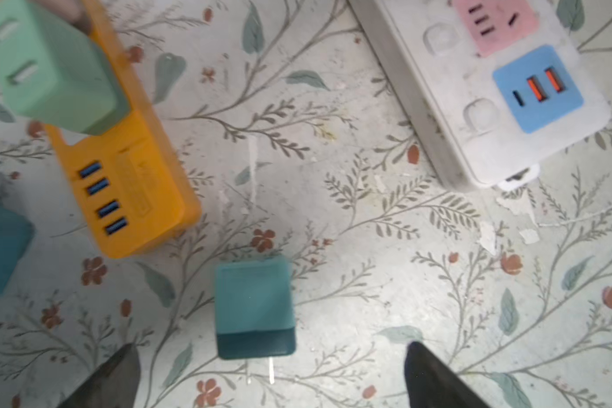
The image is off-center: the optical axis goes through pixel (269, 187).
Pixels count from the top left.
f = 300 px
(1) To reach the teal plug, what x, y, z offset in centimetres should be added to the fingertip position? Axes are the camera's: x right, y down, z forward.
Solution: (-0.8, 0.2, 5.7)
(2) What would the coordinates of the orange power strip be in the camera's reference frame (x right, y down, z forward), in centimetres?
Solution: (-6.7, -1.2, 15.4)
